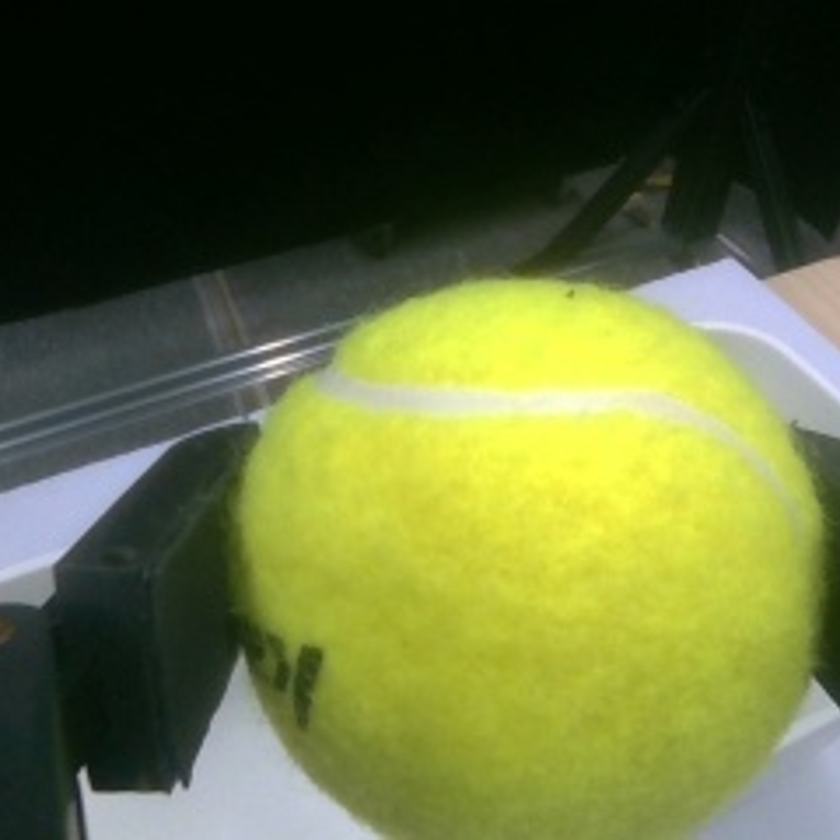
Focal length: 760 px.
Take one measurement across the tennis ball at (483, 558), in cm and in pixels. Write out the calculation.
Actual size ~ 6.2 cm
Edges: (239, 558), (824, 558)
Apparent size = 824 - 239 = 585 px
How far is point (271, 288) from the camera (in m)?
1.396
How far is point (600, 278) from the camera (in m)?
1.401
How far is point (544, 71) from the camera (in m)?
1.210
